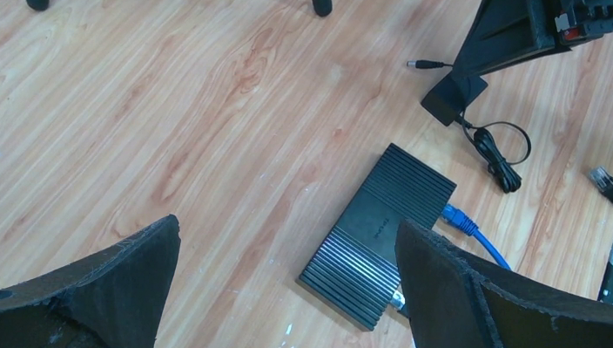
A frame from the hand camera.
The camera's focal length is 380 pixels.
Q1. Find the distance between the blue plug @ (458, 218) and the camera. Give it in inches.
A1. 12.4 inches.

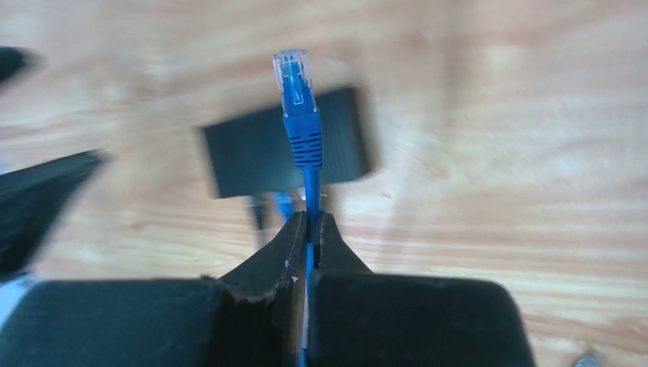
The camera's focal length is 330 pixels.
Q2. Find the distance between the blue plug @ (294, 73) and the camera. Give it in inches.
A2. 4.4 inches.

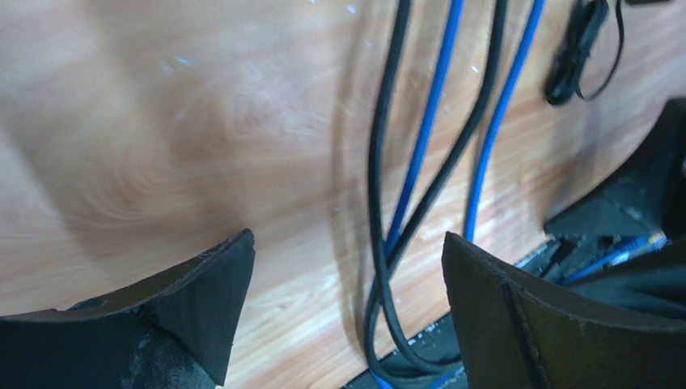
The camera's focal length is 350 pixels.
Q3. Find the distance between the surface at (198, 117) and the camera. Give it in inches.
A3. 5.0 inches.

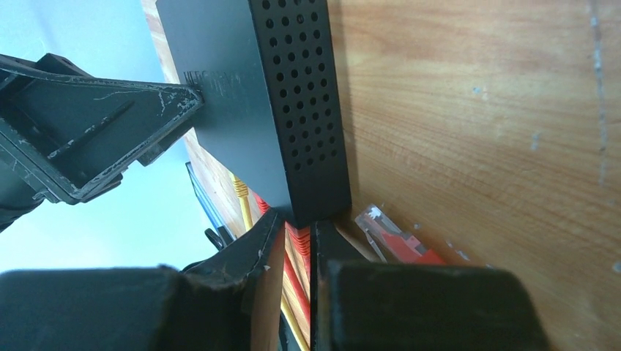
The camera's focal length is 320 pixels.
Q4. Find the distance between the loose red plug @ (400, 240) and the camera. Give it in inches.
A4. 3.9 inches.

